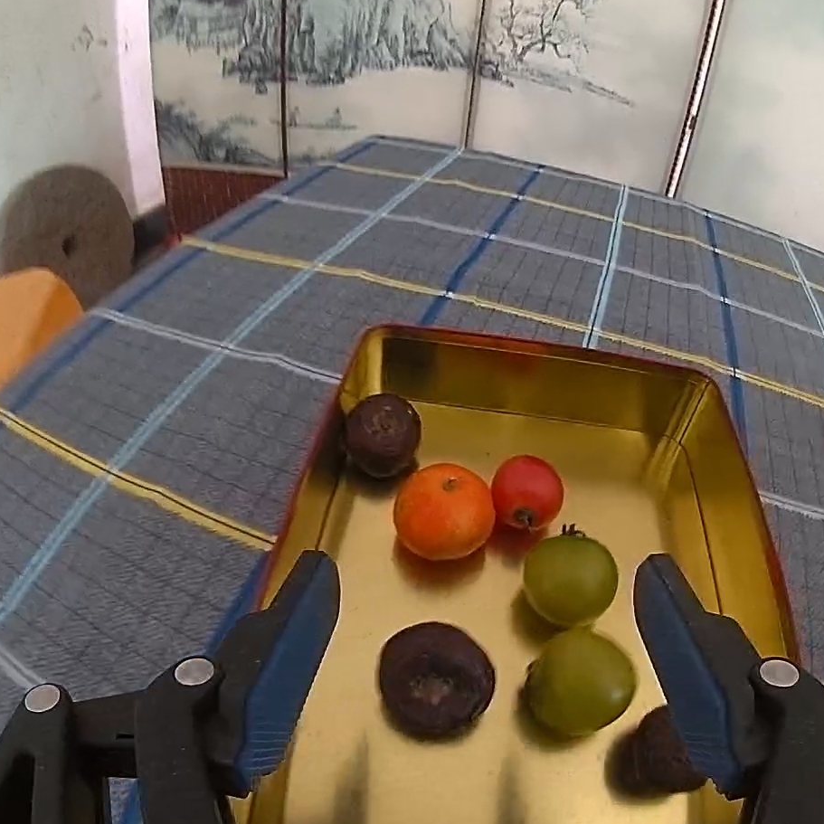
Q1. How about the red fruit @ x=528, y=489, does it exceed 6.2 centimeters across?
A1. no

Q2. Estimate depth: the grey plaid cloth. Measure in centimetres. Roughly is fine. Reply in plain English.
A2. The camera is separated from the grey plaid cloth by 21 centimeters.

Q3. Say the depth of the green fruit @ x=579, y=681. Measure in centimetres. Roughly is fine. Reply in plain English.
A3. The camera sees the green fruit @ x=579, y=681 at a depth of 16 centimeters.

